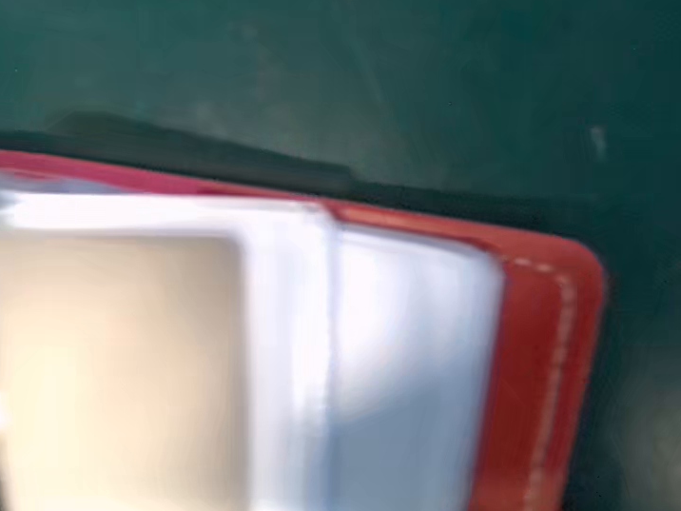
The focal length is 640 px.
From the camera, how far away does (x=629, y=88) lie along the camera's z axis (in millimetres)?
89

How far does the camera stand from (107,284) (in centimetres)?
10.4

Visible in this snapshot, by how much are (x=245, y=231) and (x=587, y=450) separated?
0.192 feet

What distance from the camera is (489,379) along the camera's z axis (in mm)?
100

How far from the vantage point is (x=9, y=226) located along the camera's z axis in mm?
106

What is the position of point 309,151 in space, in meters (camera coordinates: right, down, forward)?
(-0.006, -0.015, 0.099)

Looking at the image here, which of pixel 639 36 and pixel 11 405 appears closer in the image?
pixel 639 36

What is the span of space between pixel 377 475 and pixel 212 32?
0.231 feet

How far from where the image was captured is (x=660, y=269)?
0.308ft

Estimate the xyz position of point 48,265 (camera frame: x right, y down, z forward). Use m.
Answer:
(-0.052, 0.002, 0.105)

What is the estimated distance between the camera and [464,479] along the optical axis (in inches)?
4.08

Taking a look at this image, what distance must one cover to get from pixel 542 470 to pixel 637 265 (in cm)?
3.1

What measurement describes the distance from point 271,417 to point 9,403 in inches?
1.99

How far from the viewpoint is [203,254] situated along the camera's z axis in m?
0.100

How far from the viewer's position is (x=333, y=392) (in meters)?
0.104

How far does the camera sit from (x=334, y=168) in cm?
9.9

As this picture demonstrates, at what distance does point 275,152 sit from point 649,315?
0.056 meters

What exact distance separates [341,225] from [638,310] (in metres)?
0.041

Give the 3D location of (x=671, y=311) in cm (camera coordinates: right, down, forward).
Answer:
(4.3, 0.7, 9.5)
